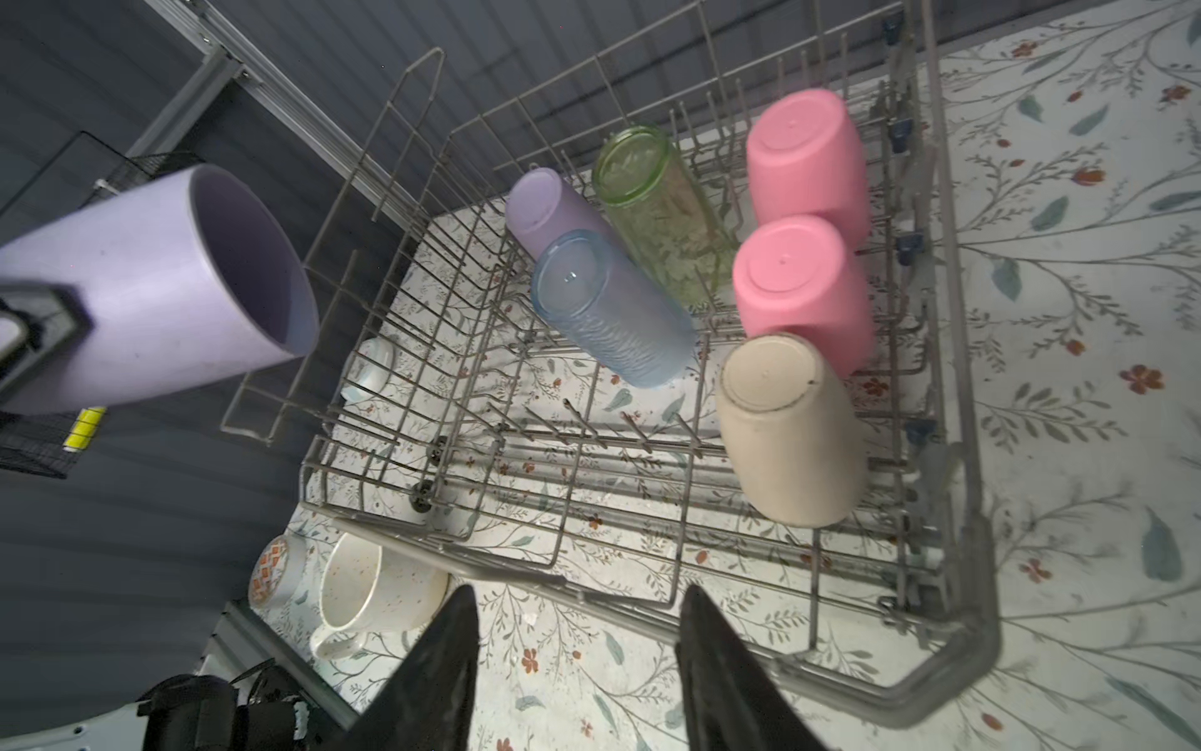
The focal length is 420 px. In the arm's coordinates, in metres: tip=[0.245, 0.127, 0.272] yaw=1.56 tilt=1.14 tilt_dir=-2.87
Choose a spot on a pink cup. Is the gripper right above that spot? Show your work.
Pink cup: pixel (798, 277)
Where the gripper would land: (777, 646)
Offset right in the image ≈ 0.076 m
Offset up in the image ≈ 0.155 m
Image right, in the arm's axes = (cos(yaw), sin(yaw)) = (cos(1.56), sin(1.56)) = (0.011, 1.000)
Image up, in the arm's axes = (-sin(yaw), cos(yaw)) = (-1.000, 0.011)
Move = offset right × image right + offset up × image up = 0.076 × (0.011, 1.000) + 0.155 × (-1.000, 0.011) = (-0.154, 0.078) m
Goal = tip + move = (0.245, 0.127) + (-0.154, 0.078) = (0.091, 0.205) m
Distance to move = √((-0.154)² + 0.078²) = 0.173 m
Lined up (within 0.02 m)? 0.173 ≥ 0.02, so no
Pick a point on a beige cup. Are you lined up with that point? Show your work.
Beige cup: pixel (790, 426)
Where the gripper would land: (777, 646)
Offset right in the image ≈ 0.050 m
Offset up in the image ≈ 0.078 m
Image right, in the arm's axes = (cos(yaw), sin(yaw)) = (cos(1.56), sin(1.56)) = (0.011, 1.000)
Image up, in the arm's axes = (-sin(yaw), cos(yaw)) = (-1.000, 0.011)
Move = offset right × image right + offset up × image up = 0.050 × (0.011, 1.000) + 0.078 × (-1.000, 0.011) = (-0.077, 0.051) m
Goal = tip + move = (0.245, 0.127) + (-0.077, 0.051) = (0.168, 0.178) m
Distance to move = √((-0.077)² + 0.051²) = 0.092 m
Lined up (within 0.02 m)? 0.092 ≥ 0.02, so no
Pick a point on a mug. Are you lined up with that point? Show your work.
Mug: pixel (381, 592)
Where the gripper would land: (777, 646)
Offset right in the image ≈ -0.315 m
Offset up in the image ≈ 0.046 m
Image right, in the arm's axes = (cos(yaw), sin(yaw)) = (cos(1.56), sin(1.56)) = (0.011, 1.000)
Image up, in the arm's axes = (-sin(yaw), cos(yaw)) = (-1.000, 0.011)
Move = offset right × image right + offset up × image up = -0.315 × (0.011, 1.000) + 0.046 × (-1.000, 0.011) = (-0.049, -0.314) m
Goal = tip + move = (0.245, 0.127) + (-0.049, -0.314) = (0.196, -0.187) m
Distance to move = √((-0.049)² + (-0.314)²) = 0.318 m
Lined up (within 0.02 m)? 0.318 ≥ 0.02, so no
